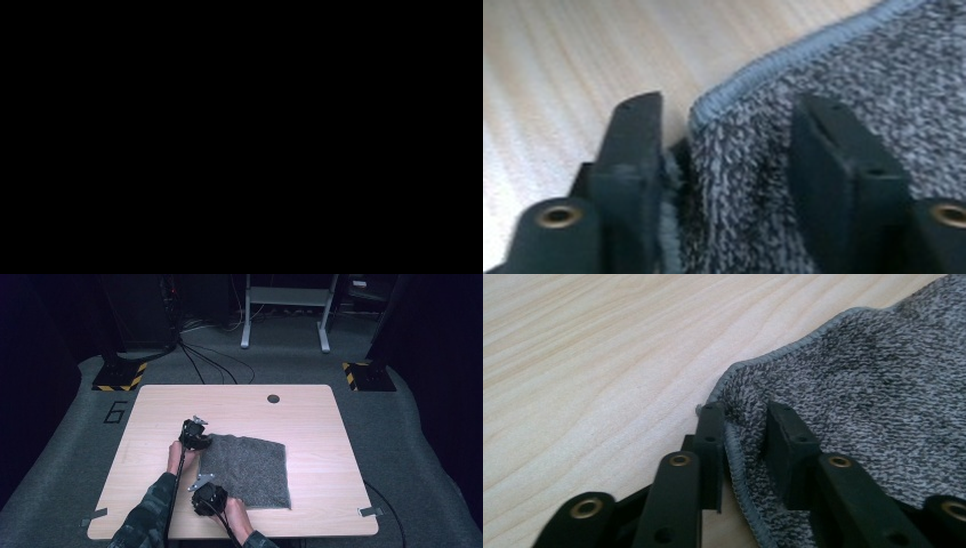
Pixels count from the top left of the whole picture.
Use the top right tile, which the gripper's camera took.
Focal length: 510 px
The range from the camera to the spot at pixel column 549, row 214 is 6.6 cm.
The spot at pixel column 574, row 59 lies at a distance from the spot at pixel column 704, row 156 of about 4.8 cm.
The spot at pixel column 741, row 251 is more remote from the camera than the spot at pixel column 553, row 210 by 2.5 cm.
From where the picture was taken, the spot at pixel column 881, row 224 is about 7.1 cm away.
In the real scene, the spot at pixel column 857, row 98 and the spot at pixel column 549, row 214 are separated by 6.6 cm, point to point.
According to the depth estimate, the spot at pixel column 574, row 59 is 12.1 cm from the camera.
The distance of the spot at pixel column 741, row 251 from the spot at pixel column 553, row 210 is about 3.7 cm.
